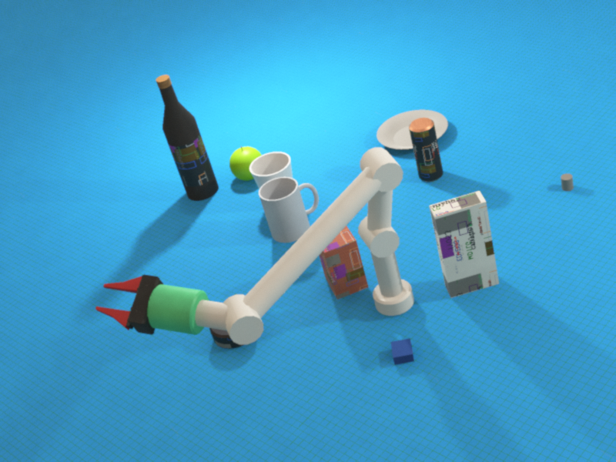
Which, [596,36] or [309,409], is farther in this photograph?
[596,36]

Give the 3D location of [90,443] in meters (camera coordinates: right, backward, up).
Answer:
(-0.381, -1.769, -0.372)

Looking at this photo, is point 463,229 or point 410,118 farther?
point 410,118

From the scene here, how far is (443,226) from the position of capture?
1.756 metres

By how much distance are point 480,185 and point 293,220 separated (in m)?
0.397

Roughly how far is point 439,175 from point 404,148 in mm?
131

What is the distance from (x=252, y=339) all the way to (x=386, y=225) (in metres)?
0.336

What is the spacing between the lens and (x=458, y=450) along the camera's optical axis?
1566mm

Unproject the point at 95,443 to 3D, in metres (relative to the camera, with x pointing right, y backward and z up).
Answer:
(-0.372, -1.764, -0.372)

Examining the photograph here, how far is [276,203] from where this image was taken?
2.047 metres

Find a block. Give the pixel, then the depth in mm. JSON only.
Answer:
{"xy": [402, 351], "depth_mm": 1744}

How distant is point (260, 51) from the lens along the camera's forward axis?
9.417 feet

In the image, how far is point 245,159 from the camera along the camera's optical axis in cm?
228.7

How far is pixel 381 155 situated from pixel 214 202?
69.2 cm

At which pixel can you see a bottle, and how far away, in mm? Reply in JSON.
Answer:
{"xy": [186, 145], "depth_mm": 2229}

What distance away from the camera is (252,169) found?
2.195 metres

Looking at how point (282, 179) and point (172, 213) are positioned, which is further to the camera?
point (172, 213)

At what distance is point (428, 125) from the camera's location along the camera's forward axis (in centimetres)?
208.8

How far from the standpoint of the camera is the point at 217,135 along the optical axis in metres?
2.537
